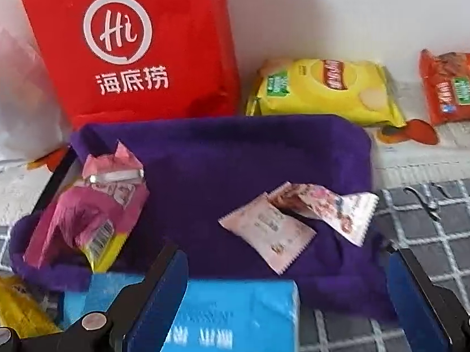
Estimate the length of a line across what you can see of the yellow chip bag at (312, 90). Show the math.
Physical span ≈ 16.6 cm
Edges: (257, 88), (389, 95)
Span in pixels = √((389 - 257)² + (95 - 88)²) = 132 px
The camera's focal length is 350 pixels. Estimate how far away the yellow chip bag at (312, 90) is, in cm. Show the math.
Depth = focal length × physical span / span in pixels = 350 × 16.6 / 132 = 44.0 cm
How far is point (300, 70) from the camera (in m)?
0.44
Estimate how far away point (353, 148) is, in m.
0.36
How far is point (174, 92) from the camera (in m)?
0.38
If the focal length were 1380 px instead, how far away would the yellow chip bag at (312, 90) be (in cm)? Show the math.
Depth = focal length × physical span / span in pixels = 1380 × 16.6 / 132 = 173.5 cm
